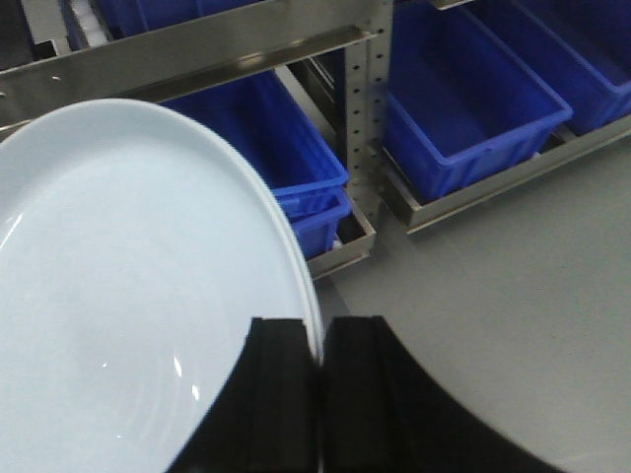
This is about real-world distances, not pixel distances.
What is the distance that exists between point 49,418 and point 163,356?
0.155 ft

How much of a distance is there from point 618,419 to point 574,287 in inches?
12.20

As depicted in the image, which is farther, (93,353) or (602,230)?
(602,230)

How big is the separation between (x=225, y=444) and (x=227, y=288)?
8.1 centimetres

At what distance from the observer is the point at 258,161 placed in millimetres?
1128

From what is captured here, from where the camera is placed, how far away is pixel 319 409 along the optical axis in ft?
0.301

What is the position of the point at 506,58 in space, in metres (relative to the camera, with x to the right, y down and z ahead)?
(0.431, -0.364, 1.103)

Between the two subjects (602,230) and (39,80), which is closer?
(39,80)

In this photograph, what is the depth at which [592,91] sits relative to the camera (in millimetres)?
1059

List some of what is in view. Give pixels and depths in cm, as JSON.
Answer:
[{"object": "steel shelf rack", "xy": [368, 107], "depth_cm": 86.1}, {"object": "grey floor", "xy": [513, 324], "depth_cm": 114.3}]

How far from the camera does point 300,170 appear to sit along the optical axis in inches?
42.79

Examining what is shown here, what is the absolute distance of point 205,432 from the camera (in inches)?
3.03

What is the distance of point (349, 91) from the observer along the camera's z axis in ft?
2.728

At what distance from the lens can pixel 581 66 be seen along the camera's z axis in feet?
3.580

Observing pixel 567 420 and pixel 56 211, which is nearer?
pixel 56 211

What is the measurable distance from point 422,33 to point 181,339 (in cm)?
149.5

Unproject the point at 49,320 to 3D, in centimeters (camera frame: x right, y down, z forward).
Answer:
(-9.4, 3.6, 17.5)

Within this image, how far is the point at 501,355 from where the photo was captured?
110.5cm
